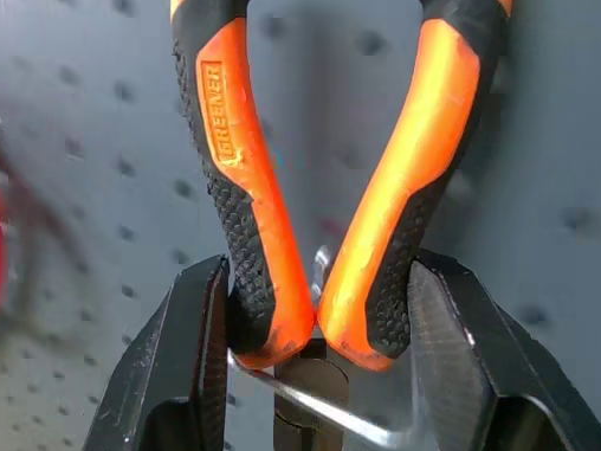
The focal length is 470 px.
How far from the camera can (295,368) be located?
9.3 cm

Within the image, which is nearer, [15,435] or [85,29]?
[85,29]

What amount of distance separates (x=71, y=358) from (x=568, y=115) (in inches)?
7.74

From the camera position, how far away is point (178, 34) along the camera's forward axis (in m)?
0.075

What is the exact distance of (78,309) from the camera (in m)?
0.179

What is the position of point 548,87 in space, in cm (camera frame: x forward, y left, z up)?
(9.4, -4.9, 2.7)

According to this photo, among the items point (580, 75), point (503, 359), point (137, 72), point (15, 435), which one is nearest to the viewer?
point (503, 359)

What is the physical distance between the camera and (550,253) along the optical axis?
10.8cm

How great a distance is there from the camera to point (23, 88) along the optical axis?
151 millimetres

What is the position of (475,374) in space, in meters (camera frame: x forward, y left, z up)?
(0.066, -0.024, -0.021)

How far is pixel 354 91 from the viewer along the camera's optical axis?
0.108 metres

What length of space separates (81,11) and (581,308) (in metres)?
0.154

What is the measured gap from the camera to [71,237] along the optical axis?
0.542 ft

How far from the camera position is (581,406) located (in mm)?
64

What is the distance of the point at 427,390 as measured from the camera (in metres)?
0.081

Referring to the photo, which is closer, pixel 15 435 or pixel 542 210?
pixel 542 210

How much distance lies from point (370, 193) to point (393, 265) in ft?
0.045

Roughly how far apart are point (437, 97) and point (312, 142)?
4.3 centimetres

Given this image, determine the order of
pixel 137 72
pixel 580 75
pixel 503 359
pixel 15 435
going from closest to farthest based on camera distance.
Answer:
pixel 503 359 < pixel 580 75 < pixel 137 72 < pixel 15 435

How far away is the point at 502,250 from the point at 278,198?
0.188 feet

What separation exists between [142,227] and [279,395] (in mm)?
80

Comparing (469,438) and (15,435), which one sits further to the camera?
(15,435)

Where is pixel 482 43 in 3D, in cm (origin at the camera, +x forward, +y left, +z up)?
(7.9, -3.0, 3.0)
